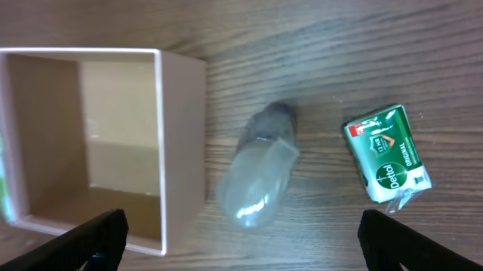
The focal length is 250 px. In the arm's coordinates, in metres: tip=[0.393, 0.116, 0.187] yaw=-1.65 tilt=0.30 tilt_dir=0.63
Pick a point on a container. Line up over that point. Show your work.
Container: pixel (103, 105)
Spot straight below the gripper: (274, 131)
Offset right in the picture ≈ -0.236 m
Offset up in the picture ≈ 0.024 m
Picture right, in the arm's axes = (cos(yaw), sin(yaw)) = (cos(-1.65), sin(-1.65)) = (-0.079, -0.997)
Picture up, in the arm's axes = (-sin(yaw), cos(yaw)) = (0.997, -0.079)
Move = offset right * picture right + offset up * picture up = -0.236 * (-0.079, -0.997) + 0.024 * (0.997, -0.079) = (0.043, 0.233) m
Goal = tip + move = (0.393, 0.116) + (0.043, 0.233) = (0.436, 0.349) m
Distance to move = sqrt(0.043^2 + 0.233^2) = 0.237 m
Lined up before the move (within 0.02 m)? 0.237 >= 0.02, so no
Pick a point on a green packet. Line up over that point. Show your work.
Green packet: pixel (393, 172)
Spot straight below the gripper: (274, 131)
Offset right in the picture ≈ 0.119 m
Offset up in the picture ≈ -0.029 m
Picture right, in the arm's axes = (cos(yaw), sin(yaw)) = (cos(-1.65), sin(-1.65)) = (-0.079, -0.997)
Picture up, in the arm's axes = (-sin(yaw), cos(yaw)) = (0.997, -0.079)
Move = offset right * picture right + offset up * picture up = 0.119 * (-0.079, -0.997) + (-0.029) * (0.997, -0.079) = (-0.038, -0.116) m
Goal = tip + move = (0.393, 0.116) + (-0.038, -0.116) = (0.355, 0.000) m
Distance to move = sqrt((-0.038)^2 + (-0.116)^2) = 0.122 m
Lined up before the move (within 0.02 m)? 0.122 >= 0.02, so no
